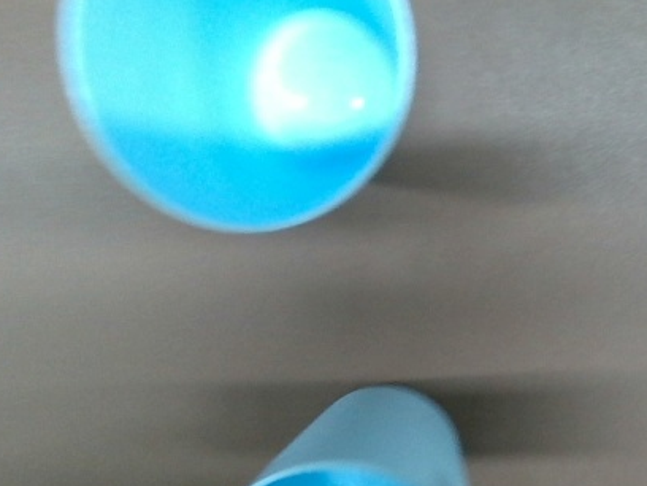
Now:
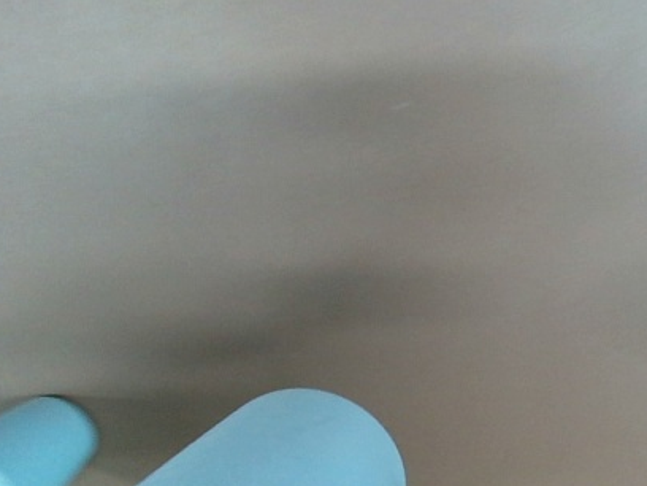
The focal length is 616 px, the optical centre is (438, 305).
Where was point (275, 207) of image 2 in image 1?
out of view
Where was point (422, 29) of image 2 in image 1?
out of view
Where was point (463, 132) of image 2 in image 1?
out of view
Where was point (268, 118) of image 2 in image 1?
out of view
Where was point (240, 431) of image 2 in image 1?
moved
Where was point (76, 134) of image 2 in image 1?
out of view
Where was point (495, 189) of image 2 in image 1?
out of view
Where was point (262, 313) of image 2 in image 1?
out of view
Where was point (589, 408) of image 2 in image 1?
out of view
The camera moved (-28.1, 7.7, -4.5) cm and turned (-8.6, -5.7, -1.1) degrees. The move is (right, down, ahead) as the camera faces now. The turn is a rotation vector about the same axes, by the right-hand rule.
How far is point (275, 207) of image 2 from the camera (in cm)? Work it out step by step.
In image 1: out of view, so can't triangulate
Depth by eye ~ 35.9 cm
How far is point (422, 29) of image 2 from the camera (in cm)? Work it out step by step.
In image 1: out of view, so can't triangulate
Depth by eye ~ 31.0 cm
